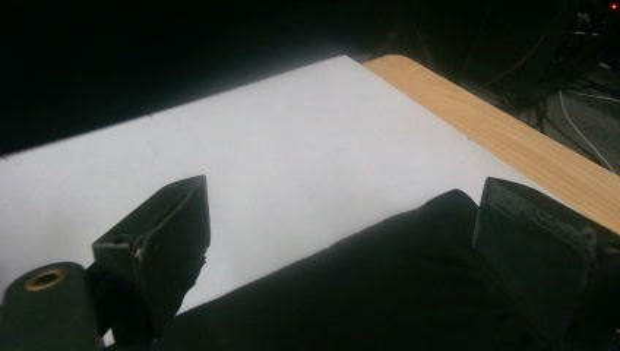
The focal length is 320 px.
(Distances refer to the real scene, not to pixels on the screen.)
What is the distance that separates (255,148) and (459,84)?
1.192 meters

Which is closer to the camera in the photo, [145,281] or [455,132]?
[145,281]

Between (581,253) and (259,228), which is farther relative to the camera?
(259,228)

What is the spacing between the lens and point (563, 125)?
129.3cm

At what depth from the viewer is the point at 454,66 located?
1.192 m

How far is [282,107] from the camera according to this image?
0.328m

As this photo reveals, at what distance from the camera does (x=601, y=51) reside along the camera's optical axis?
1.394m

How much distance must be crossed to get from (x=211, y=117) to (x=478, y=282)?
0.264m

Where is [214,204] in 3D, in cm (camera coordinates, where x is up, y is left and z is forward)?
(-2.1, 7.2, 24.3)

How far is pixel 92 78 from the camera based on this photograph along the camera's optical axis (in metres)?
0.366

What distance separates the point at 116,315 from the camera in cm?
6.5

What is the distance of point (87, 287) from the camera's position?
0.190ft

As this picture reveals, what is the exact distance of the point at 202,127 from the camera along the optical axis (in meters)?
0.304

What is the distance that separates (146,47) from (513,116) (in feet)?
4.644

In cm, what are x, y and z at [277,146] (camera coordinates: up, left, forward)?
(2.6, 2.9, 28.8)

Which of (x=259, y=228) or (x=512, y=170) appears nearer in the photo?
(x=259, y=228)

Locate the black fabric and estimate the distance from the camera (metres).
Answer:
(380, 291), 0.182 metres

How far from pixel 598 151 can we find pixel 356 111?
53.22 inches
